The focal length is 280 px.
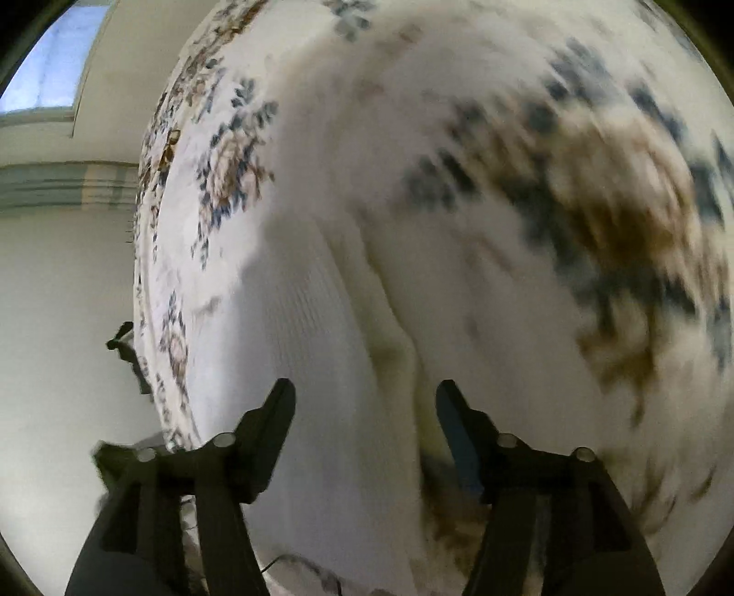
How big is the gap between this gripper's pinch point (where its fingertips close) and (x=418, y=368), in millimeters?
28

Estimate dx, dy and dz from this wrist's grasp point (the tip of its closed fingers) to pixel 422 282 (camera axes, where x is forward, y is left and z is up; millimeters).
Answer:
(8, -26, 49)

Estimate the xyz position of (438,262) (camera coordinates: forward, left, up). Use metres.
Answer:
(0.131, -0.034, 0.022)

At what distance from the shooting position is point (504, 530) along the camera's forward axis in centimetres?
4.4

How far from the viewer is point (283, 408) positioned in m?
0.107

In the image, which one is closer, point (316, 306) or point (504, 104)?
point (504, 104)

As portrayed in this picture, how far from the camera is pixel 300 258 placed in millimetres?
184

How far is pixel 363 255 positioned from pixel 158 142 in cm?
67.8

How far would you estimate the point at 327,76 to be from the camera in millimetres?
163

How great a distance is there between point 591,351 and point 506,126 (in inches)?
4.38

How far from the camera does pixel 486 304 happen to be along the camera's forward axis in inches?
4.68

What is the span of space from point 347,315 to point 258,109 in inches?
9.05

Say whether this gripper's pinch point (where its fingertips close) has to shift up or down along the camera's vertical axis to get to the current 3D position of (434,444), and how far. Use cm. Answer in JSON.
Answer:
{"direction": "down", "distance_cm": 3.9}

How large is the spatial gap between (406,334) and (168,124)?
66.4 centimetres

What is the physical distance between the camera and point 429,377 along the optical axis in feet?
0.455

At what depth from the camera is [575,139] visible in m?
0.084

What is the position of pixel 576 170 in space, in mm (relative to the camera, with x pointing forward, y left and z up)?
(87, -93, 61)

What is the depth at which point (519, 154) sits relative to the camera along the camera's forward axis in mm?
102

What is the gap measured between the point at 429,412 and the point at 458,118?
157 mm

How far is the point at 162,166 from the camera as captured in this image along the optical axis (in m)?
0.404

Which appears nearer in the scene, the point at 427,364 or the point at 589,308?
the point at 589,308

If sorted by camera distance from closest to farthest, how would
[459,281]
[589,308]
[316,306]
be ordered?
[589,308] < [459,281] < [316,306]

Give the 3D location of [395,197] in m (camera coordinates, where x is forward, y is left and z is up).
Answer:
(0.141, -0.015, 0.059)

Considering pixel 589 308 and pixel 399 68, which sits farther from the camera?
pixel 399 68

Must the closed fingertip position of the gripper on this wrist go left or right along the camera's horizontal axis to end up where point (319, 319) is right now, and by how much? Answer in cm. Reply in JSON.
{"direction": "left", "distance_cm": 3.1}

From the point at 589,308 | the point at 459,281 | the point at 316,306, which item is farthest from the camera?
the point at 316,306

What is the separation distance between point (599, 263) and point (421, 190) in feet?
0.306
